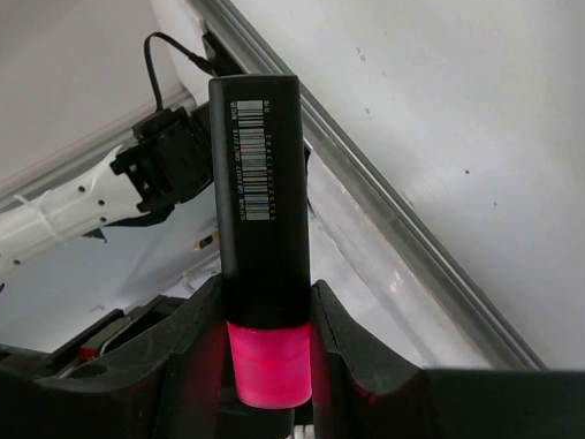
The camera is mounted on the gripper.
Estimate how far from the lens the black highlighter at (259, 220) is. ~0.127 meters
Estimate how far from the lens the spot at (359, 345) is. ~0.089 meters
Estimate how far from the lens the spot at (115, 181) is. ~0.427 meters
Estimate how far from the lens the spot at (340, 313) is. ~0.108 meters
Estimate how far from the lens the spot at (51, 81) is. ~0.659 meters
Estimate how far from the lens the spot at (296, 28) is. ~0.318 meters
